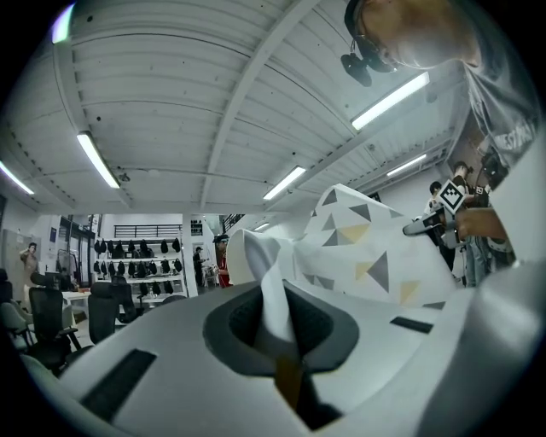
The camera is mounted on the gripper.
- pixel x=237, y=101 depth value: 101.6 centimeters
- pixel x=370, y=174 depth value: 338.0 centimeters
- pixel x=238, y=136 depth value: 165.6 centimeters
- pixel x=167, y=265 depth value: 204.4 centimeters
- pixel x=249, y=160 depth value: 223.0 centimeters
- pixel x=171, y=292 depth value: 192.2 centimeters
